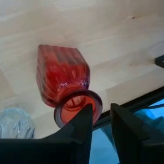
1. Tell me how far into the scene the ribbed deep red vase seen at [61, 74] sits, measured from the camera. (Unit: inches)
That's 5.1 in.
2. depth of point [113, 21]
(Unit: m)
About 0.195 m.
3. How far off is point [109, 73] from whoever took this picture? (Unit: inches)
Approximately 9.0 in.
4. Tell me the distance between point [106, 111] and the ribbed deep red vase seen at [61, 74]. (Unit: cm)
Just about 15.8 cm.
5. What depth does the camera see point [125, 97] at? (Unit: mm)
That's 266 mm.
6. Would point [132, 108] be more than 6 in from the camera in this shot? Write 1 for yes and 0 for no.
1
